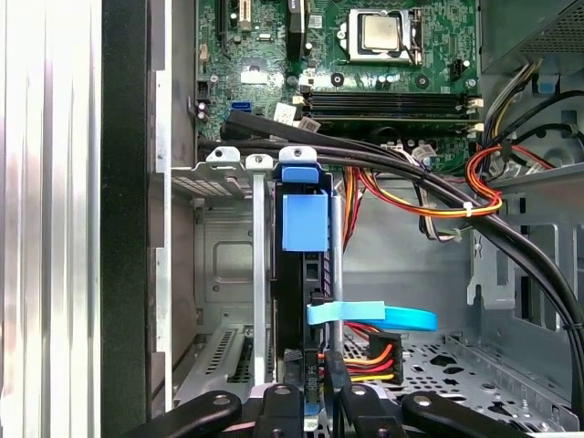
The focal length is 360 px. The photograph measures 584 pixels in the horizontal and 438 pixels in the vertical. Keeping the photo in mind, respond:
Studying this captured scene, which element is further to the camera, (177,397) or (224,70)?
(224,70)

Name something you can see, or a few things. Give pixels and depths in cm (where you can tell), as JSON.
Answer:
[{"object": "grey drive cage", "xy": [224, 265], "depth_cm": 31.5}, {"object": "light-blue data cable", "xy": [374, 316]}, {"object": "disk", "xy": [297, 292], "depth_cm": 17.0}]

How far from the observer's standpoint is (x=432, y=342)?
32.0 centimetres

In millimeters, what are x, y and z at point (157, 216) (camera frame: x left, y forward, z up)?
(57, 153, 3)

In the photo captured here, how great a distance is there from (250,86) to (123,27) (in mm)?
167

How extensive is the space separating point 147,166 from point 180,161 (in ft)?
0.377

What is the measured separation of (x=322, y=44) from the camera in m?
0.311

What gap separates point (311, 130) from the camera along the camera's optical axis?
0.828ft

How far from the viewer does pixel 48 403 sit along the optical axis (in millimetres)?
314

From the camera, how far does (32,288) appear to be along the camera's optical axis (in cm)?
31.3

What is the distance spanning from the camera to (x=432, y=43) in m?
0.315

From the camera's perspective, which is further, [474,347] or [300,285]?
[474,347]

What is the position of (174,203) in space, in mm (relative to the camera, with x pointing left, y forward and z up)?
(80, 246, 13)

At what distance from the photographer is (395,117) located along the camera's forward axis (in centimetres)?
30.9

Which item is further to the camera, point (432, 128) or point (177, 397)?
point (432, 128)

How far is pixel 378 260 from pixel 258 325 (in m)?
0.183

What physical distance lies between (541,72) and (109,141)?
0.364m

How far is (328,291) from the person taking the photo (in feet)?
0.570
